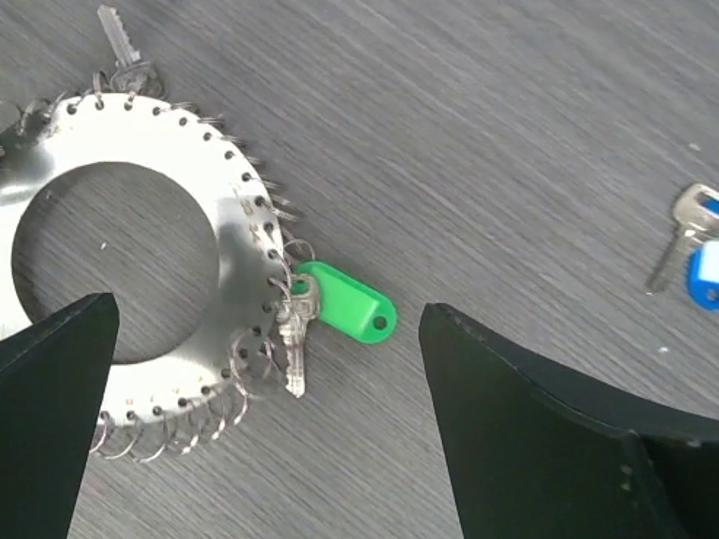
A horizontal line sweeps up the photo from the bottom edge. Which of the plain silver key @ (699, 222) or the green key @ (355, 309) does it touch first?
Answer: the green key
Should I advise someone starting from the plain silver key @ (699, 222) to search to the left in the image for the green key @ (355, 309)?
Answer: yes
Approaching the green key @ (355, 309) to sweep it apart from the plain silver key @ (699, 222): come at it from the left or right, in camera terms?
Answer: right
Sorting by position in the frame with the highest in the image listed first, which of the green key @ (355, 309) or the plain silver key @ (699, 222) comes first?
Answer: the plain silver key
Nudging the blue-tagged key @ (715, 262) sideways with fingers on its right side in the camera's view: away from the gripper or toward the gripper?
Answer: toward the gripper
